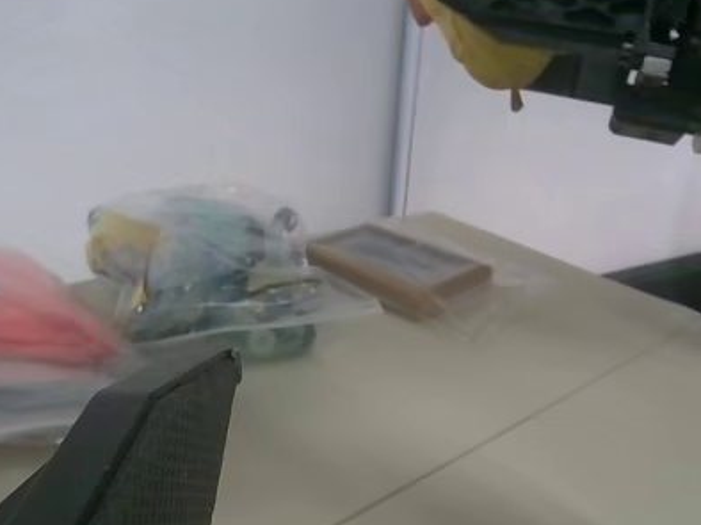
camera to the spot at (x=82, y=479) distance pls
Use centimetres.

Roughly 6.5 cm.

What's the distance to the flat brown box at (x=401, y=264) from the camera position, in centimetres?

Roughly 66.8 cm.

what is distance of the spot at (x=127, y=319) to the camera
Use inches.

Roughly 18.7 in.

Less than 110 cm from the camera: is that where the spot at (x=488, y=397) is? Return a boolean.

True

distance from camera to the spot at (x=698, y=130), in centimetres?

Roughly 25.7 cm.

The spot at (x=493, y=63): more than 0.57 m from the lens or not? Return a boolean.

False

